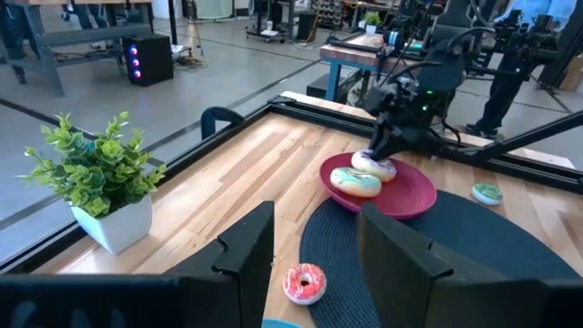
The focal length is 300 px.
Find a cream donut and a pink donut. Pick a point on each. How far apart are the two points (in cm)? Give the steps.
Cream donut: pixel (381, 169), depth ~ 53.3 cm
Pink donut: pixel (304, 281), depth ~ 34.7 cm
Offset in the image plane ~ 19.5 cm
Depth offset = 53.3 - 34.7 = 18.6 cm
Straight-line distance = sqrt(offset in the image plane**2 + depth offset**2) = sqrt(19.5**2 + 18.6**2) = 26.9 cm
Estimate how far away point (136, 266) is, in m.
0.362
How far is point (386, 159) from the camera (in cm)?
56.4
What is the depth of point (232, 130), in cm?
67.8
